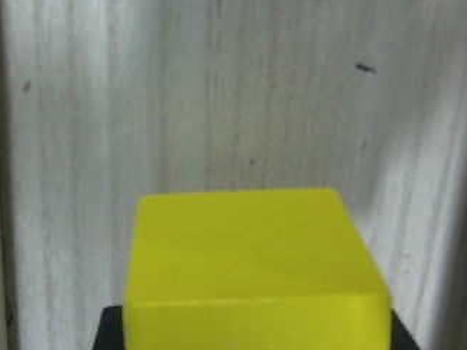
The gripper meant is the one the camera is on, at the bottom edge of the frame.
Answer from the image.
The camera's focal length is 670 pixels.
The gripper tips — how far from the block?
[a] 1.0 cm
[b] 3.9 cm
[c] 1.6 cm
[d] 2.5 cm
[b] 3.9 cm

